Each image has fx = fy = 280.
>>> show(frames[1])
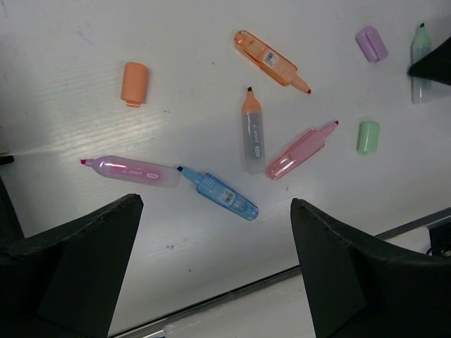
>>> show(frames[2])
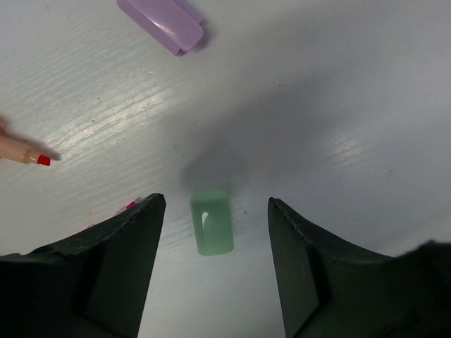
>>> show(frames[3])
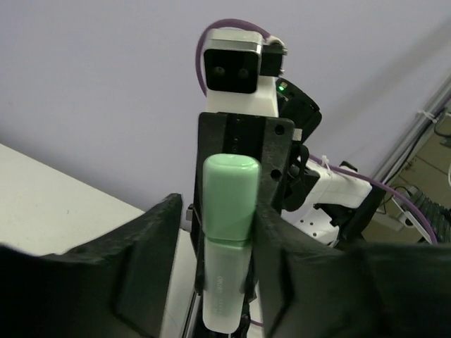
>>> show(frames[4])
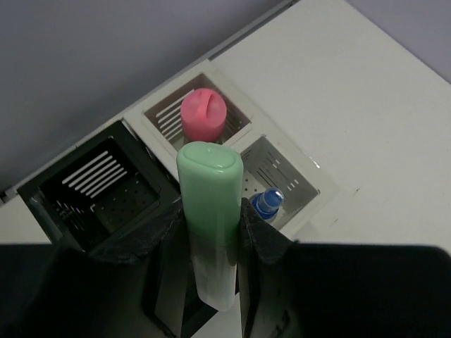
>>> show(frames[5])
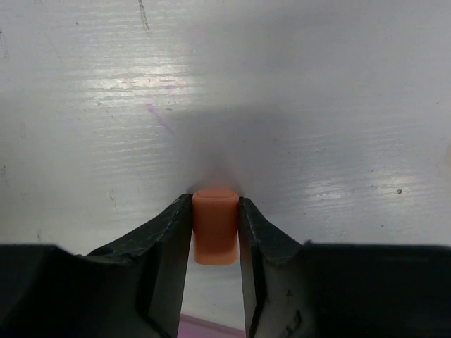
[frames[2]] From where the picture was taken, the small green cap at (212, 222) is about 17cm away.
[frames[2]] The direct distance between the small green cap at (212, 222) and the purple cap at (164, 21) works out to 11cm.
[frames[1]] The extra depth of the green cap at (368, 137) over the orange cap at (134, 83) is 7cm.
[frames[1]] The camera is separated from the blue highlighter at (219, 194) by 33cm.
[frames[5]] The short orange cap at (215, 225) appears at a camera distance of 14cm.
